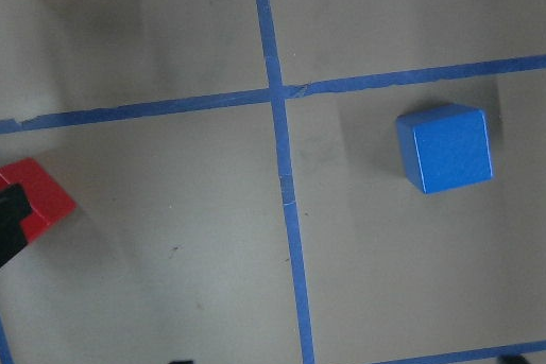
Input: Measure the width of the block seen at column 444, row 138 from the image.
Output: 0.061 metres
